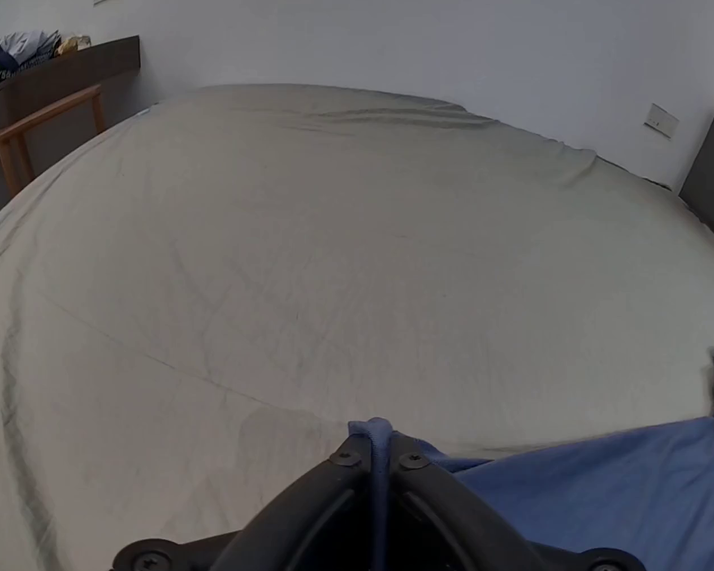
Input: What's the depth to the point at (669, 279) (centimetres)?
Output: That's 37 cm.
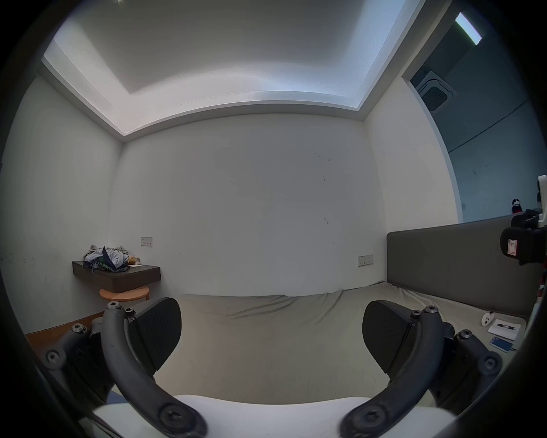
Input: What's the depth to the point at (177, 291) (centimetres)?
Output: That's 129 cm.
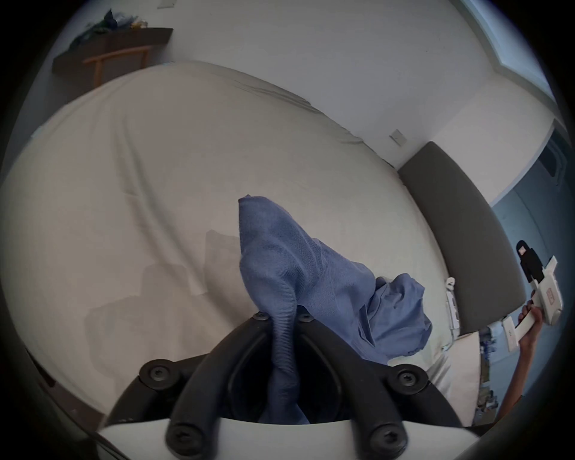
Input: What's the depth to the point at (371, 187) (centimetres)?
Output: That's 63 cm.
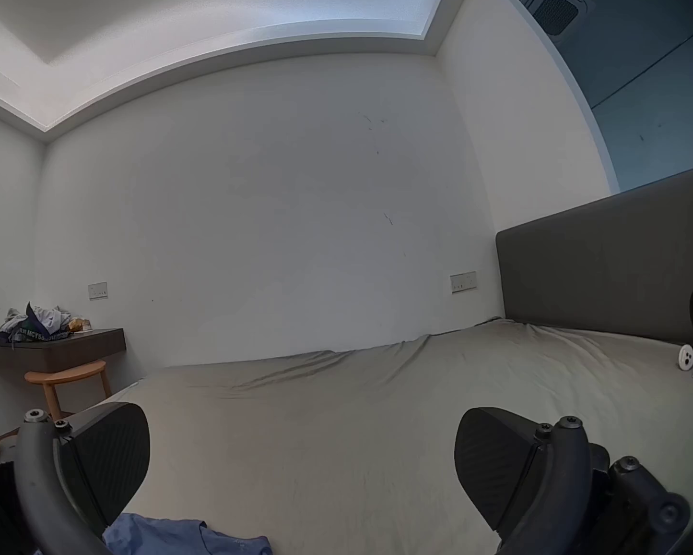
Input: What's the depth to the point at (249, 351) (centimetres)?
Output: That's 132 cm.
